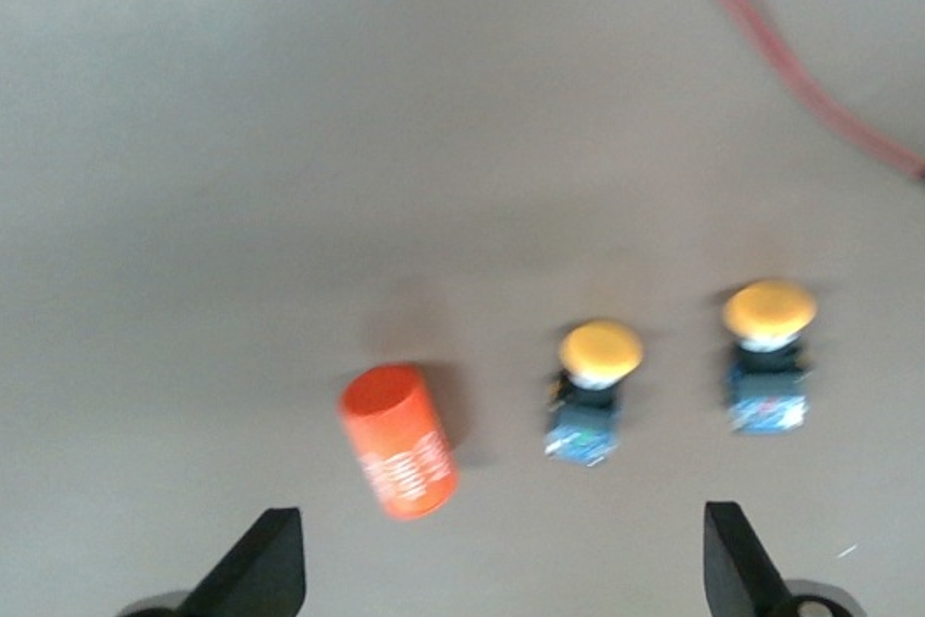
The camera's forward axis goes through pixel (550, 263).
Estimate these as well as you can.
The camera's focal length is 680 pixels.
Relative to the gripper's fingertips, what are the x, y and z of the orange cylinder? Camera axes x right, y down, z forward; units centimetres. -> (-7.7, 1.8, 20.1)
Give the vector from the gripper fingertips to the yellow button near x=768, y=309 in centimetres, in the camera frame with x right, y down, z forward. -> (11.7, -4.0, 16.8)
